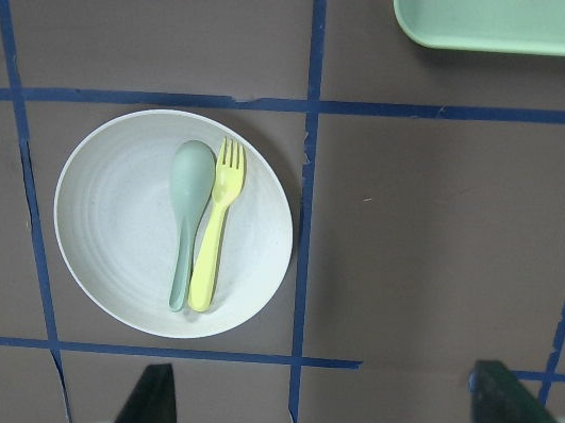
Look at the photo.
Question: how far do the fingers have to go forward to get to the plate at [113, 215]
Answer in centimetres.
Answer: 27.7 cm.

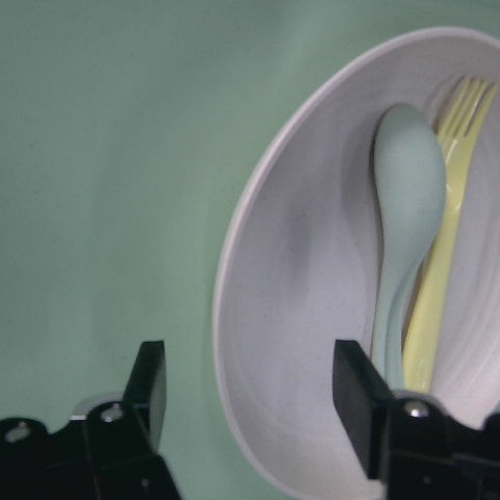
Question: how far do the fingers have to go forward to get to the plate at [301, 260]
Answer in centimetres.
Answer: 4.5 cm.

